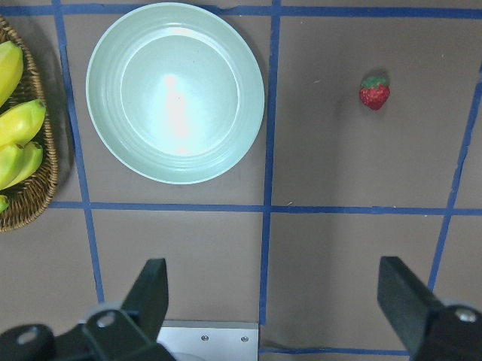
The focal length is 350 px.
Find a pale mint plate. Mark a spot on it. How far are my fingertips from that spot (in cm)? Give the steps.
Where the fingertips would meet: pixel (272, 265), depth ≈ 15.9 cm
Pale mint plate: pixel (175, 89), depth ≈ 40.6 cm
Forward = object depth − fingertip depth = 40.6 − 15.9 = 24.7 cm
Right of the fingertips ≈ -9.4 cm
Down from the fingertips ≈ -14.2 cm
Straight-line distance = √(forward² + right² + down²) = √(24.7² + (-9.4)² + (-14.2)²) = 30.0 cm
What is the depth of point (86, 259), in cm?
49.9
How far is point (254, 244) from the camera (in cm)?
48.6
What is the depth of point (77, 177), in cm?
45.4
